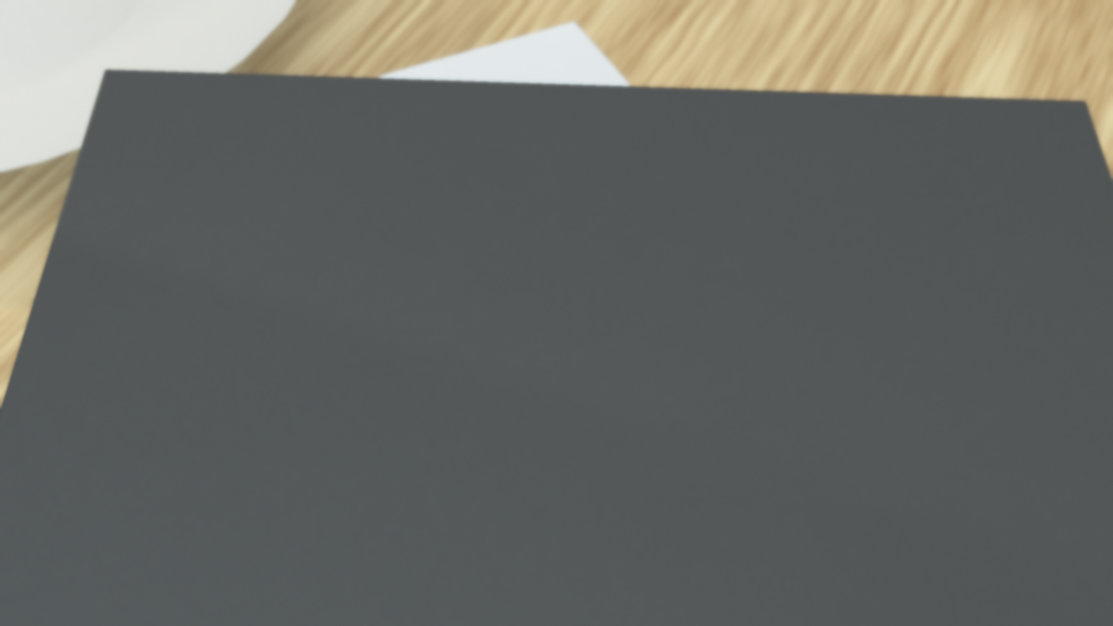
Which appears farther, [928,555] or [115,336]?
[115,336]

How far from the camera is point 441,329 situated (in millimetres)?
264

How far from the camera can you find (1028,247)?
0.282 meters

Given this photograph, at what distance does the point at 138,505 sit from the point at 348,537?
0.094ft

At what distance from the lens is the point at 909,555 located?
0.777 feet

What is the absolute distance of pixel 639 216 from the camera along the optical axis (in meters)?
0.283

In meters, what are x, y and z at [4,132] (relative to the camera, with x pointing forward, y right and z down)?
(0.407, -0.127, -0.041)

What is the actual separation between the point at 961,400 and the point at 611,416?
0.168ft

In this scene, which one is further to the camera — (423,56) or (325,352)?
(423,56)

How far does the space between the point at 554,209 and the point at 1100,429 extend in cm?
9.0

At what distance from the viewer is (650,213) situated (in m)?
0.284

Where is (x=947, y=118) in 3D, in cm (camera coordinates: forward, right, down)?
(30.4, 6.7, -3.3)

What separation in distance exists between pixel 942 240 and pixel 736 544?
0.072 metres

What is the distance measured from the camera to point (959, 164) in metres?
0.296

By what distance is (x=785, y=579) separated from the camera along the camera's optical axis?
233 mm

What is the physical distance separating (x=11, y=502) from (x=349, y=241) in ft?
0.221

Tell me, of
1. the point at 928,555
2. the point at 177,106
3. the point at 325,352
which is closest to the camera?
the point at 928,555

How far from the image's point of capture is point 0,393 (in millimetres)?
367

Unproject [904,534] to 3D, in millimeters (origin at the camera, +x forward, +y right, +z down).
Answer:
(239, 47, 30)

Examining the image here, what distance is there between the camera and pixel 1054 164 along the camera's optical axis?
0.973ft

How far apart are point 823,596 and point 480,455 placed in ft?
0.167

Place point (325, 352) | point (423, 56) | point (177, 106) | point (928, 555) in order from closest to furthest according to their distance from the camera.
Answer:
point (928, 555)
point (325, 352)
point (177, 106)
point (423, 56)

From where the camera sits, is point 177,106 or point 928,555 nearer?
point 928,555
